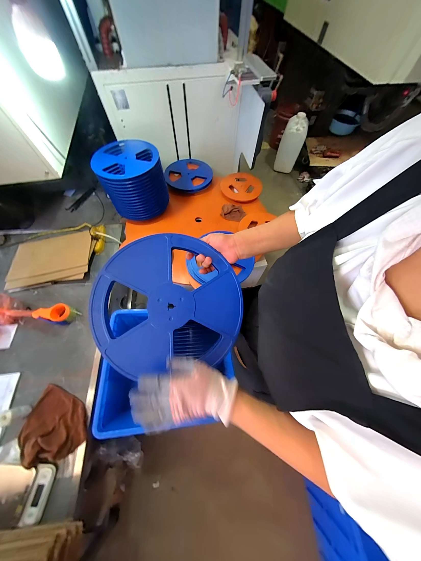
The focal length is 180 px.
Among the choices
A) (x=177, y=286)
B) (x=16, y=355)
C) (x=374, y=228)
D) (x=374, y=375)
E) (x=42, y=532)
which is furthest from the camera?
(x=16, y=355)

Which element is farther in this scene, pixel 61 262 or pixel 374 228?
pixel 61 262

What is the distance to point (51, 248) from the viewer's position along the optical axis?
38.43 inches

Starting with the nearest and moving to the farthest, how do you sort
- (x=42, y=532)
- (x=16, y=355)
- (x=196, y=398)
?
(x=196, y=398) < (x=42, y=532) < (x=16, y=355)

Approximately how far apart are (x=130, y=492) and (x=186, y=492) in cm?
29.7

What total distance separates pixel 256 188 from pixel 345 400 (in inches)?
47.89

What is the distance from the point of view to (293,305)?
262mm

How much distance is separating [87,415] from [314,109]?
3.02 m

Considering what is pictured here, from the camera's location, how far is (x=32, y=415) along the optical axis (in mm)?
679

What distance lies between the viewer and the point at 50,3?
741mm

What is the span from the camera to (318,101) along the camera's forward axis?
72.31 inches

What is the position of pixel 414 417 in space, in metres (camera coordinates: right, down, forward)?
(0.158, 0.106, 0.138)

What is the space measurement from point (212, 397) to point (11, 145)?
108.4 cm

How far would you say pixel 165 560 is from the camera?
2.736ft

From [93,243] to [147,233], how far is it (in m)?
0.30

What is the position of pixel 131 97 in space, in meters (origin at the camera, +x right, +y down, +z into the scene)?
(-0.454, -1.049, 1.019)

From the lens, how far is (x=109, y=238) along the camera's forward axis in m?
1.06

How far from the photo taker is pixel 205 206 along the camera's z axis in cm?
112.1

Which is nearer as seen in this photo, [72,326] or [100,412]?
[100,412]

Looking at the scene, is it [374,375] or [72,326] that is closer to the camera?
[374,375]

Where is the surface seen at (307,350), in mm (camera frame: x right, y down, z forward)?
(123, 89, 226)

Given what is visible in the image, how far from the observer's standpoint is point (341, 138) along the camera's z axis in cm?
196.0

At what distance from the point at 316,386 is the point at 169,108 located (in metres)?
1.51
